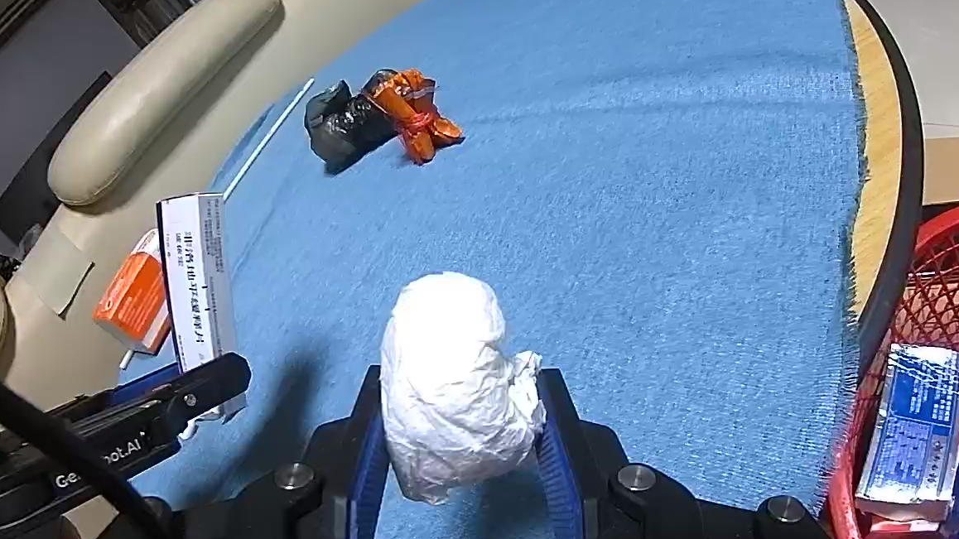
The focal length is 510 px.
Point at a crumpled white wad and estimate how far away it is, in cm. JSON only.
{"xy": [455, 389], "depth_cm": 9.9}
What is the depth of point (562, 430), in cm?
9.2
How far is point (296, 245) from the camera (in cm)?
44.4
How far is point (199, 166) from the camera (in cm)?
76.0
